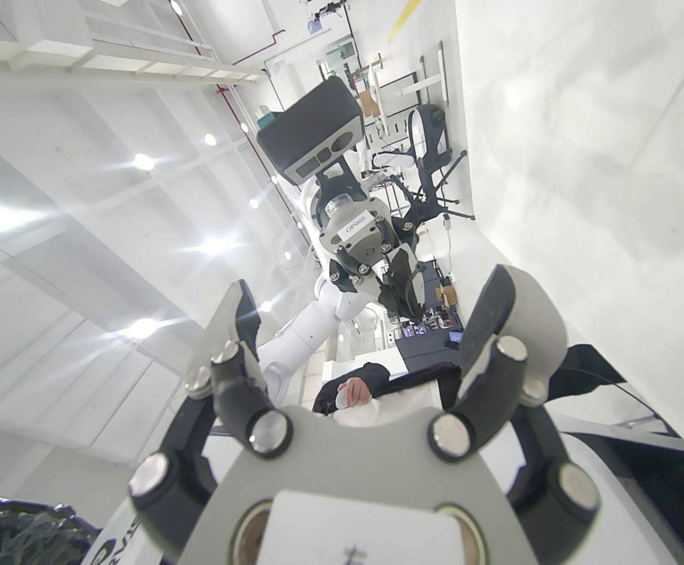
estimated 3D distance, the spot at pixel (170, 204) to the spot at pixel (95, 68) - 2241 mm
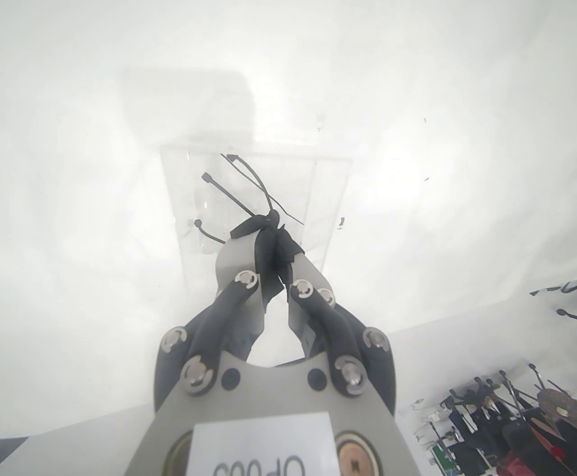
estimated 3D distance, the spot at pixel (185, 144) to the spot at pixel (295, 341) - 248 mm
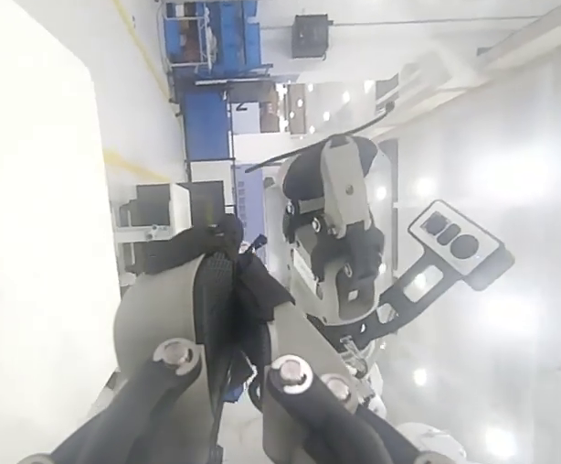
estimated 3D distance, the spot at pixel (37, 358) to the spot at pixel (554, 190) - 5258 mm
